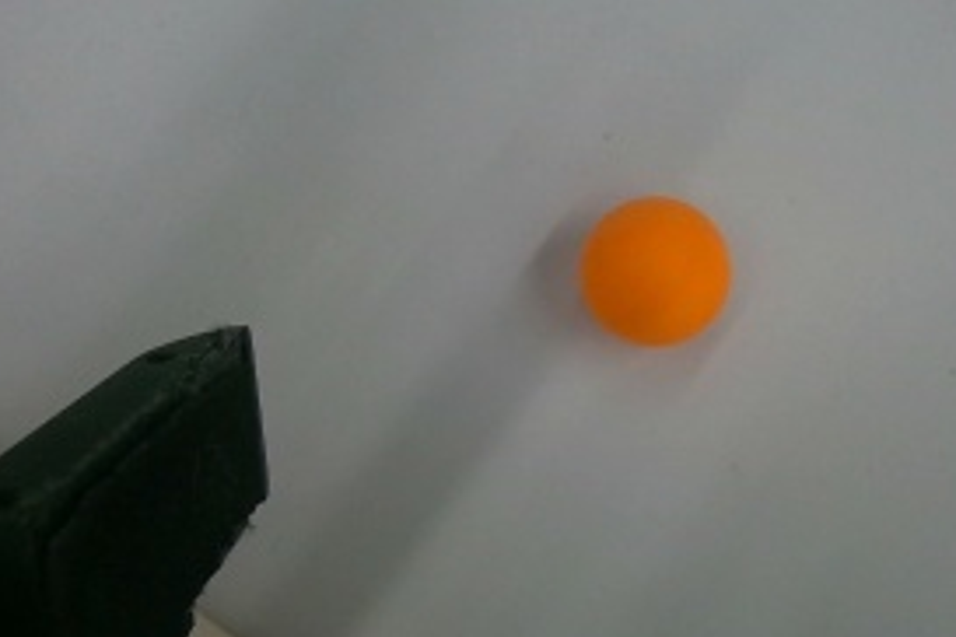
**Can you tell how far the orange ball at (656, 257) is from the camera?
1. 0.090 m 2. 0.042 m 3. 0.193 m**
3. 0.193 m

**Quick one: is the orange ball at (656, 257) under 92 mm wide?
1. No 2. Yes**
2. Yes

